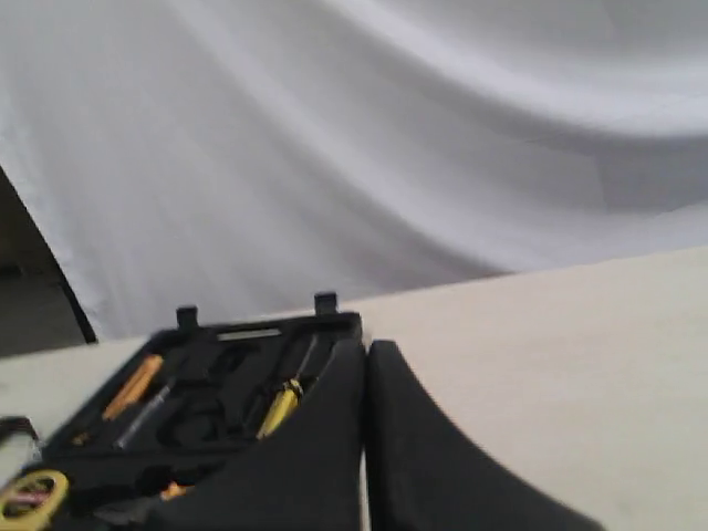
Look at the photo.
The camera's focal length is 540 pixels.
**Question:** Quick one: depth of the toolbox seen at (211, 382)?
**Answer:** approx. 57.1 cm

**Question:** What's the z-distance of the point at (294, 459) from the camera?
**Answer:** approx. 6.9 cm

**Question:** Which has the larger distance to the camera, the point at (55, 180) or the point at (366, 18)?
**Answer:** the point at (55, 180)

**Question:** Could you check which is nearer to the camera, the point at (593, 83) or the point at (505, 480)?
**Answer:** the point at (505, 480)

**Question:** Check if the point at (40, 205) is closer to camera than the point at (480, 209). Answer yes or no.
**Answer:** no

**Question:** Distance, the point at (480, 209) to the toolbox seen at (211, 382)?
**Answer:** approx. 51.2 cm

